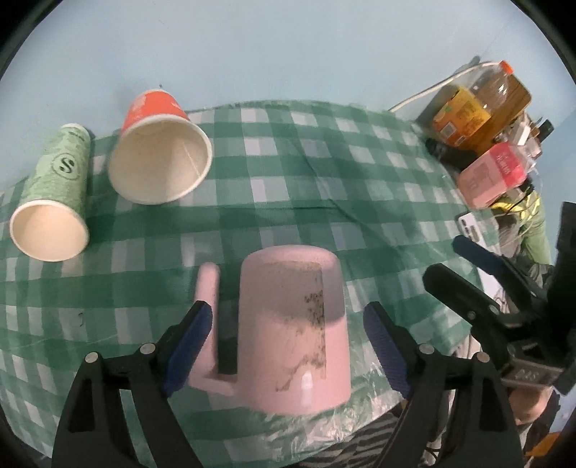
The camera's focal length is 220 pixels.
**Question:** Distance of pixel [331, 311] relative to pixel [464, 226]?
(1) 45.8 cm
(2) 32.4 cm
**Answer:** (2) 32.4 cm

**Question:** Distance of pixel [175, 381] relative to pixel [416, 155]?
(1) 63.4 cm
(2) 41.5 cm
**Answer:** (2) 41.5 cm

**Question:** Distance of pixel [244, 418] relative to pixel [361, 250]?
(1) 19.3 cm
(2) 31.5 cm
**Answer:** (1) 19.3 cm

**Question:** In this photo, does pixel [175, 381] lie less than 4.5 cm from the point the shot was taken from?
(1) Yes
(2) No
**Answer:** (2) No

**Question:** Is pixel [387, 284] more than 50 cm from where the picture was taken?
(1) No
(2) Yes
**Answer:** (1) No

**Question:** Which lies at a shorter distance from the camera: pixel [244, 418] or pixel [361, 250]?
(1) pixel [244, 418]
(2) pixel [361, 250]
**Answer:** (1) pixel [244, 418]

